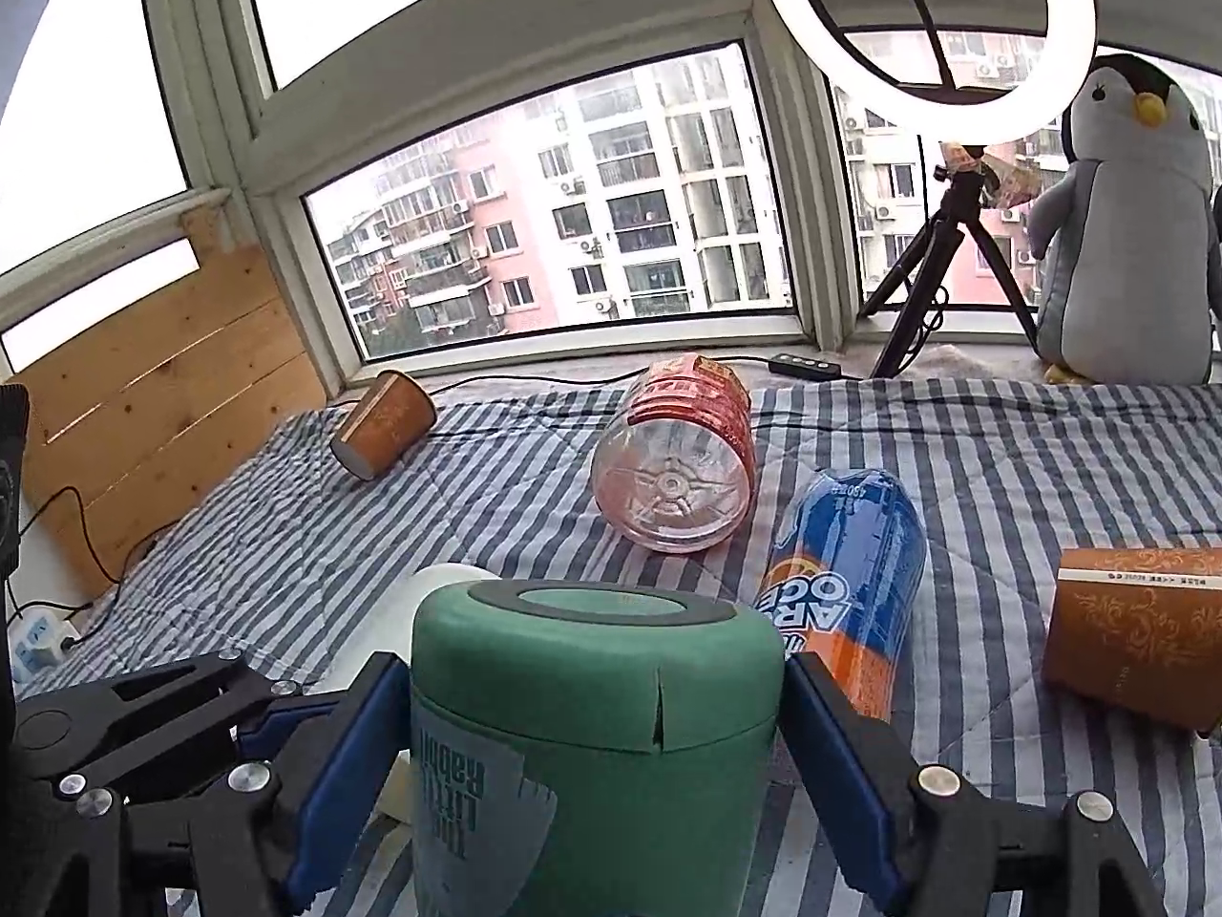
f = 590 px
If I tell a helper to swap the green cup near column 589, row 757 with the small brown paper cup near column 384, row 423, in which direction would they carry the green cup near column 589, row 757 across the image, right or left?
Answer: Left
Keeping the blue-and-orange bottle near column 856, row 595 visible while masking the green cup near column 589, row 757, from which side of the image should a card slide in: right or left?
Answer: Left
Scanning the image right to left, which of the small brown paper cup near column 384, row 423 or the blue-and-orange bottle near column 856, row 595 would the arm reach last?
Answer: The small brown paper cup
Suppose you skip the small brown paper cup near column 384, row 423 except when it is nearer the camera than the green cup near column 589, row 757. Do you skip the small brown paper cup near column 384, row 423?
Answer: Yes
